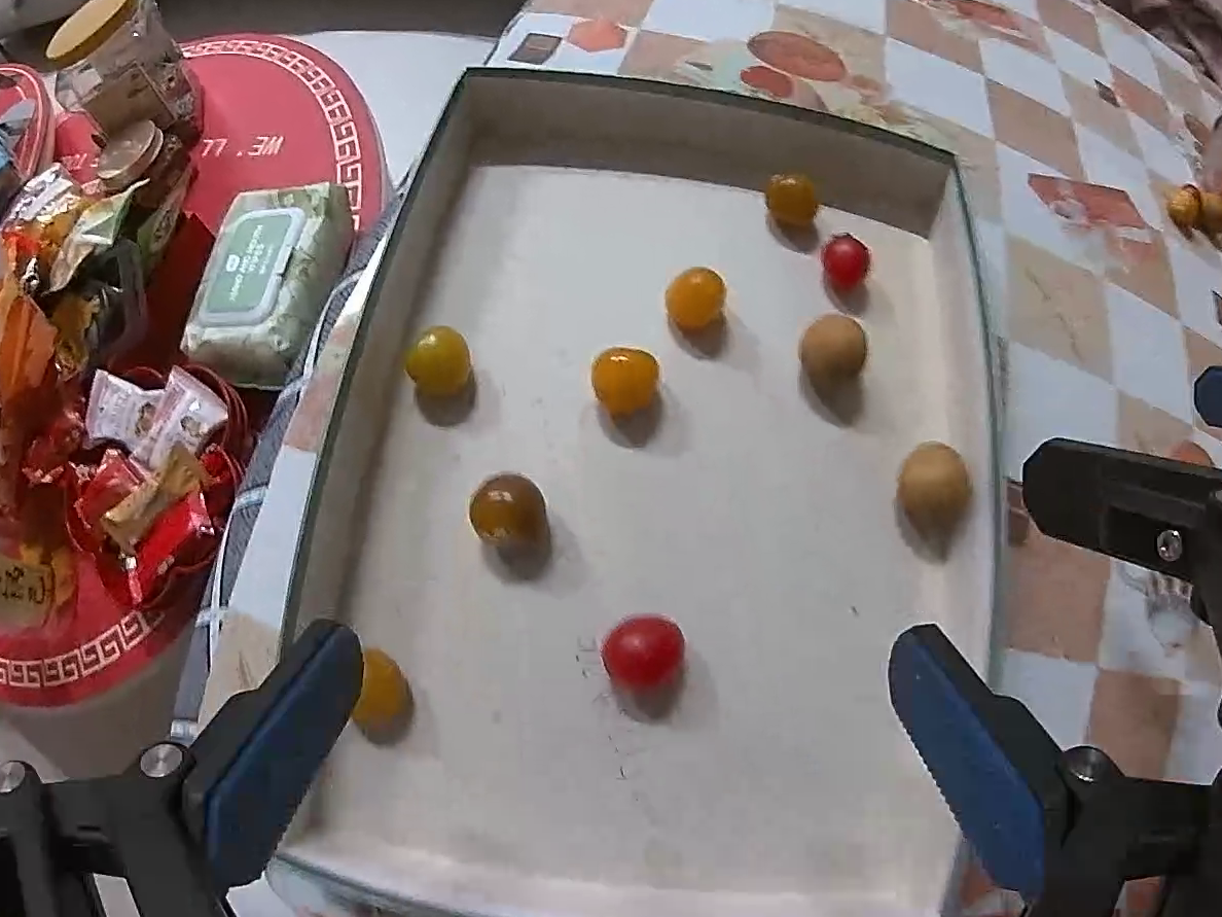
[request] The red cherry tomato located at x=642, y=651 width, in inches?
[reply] 0.9 in.
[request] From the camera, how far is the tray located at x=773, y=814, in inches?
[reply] 6.9 in.
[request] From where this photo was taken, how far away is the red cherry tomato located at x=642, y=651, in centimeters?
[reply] 17.0 cm.
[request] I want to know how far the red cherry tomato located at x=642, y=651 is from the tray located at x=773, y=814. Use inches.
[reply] 2.9 in.
